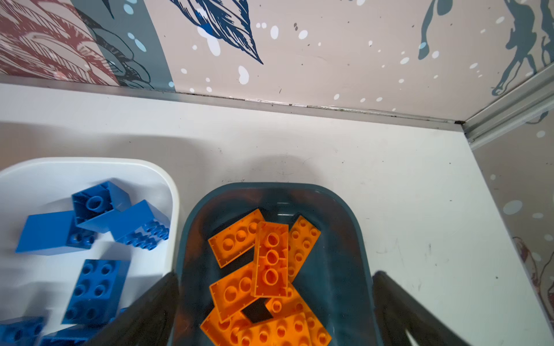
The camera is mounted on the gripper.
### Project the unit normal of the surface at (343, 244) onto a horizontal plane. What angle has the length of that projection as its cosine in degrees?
6

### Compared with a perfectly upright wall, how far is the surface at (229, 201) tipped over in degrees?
9

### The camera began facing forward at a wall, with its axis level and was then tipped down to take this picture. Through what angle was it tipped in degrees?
65

